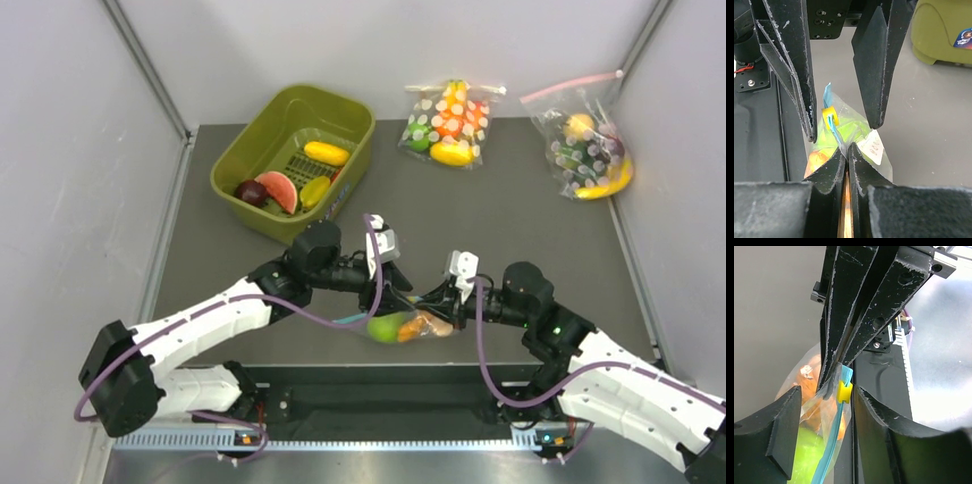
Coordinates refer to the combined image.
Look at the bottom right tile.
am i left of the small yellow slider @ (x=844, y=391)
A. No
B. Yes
B. Yes
